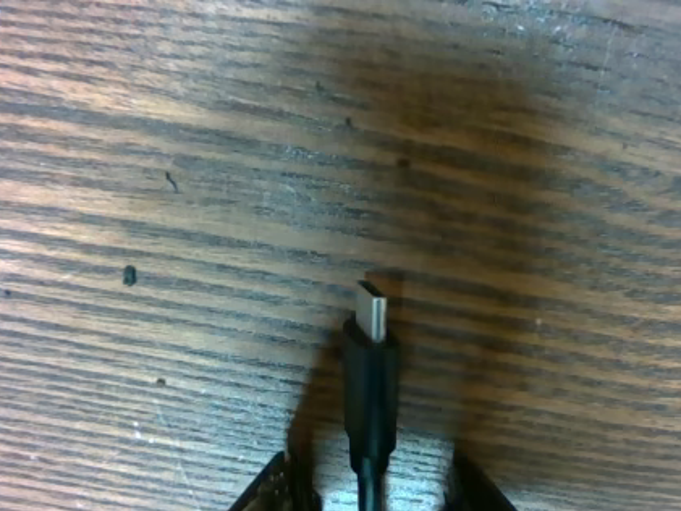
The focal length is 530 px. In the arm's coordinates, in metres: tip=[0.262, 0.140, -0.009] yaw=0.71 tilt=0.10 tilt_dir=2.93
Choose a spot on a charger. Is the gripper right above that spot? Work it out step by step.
Charger: pixel (371, 406)
Spot straight below the gripper: (384, 476)
Error right in the image ~ -0.002 m
Error up in the image ~ 0.014 m
Image right, in the arm's axes = (cos(yaw), sin(yaw)) = (cos(0.71), sin(0.71)) = (0.758, 0.652)
Image up, in the arm's axes = (-sin(yaw), cos(yaw)) = (-0.652, 0.758)
Move = error right * image right + error up * image up = -0.002 * (0.758, 0.652) + 0.014 * (-0.652, 0.758) = (-0.011, 0.009) m
Target = tip + move = (0.262, 0.140) + (-0.011, 0.009) = (0.251, 0.149) m
Distance to move = sqrt((-0.011)**2 + 0.009**2) = 0.014 m
Lined up (within 0.02 m)? 0.014 < 0.02, so yes
